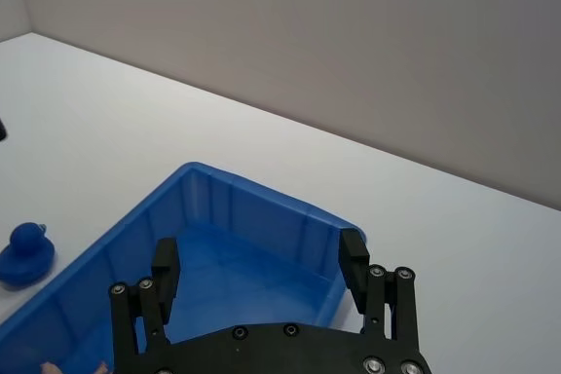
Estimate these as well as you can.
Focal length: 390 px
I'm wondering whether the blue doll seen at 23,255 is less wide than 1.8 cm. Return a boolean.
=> false
